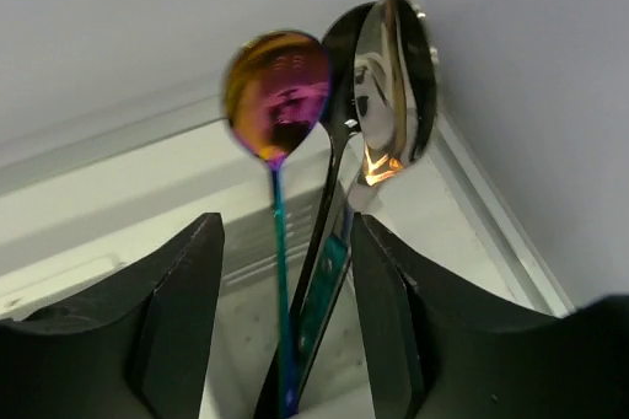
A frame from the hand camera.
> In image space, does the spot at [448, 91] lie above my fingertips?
yes
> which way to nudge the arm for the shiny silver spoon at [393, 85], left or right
right
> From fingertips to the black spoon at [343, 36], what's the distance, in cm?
roughly 6.8 cm
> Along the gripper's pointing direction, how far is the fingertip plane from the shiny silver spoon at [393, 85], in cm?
roughly 4.1 cm
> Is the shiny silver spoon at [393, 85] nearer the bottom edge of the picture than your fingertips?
no
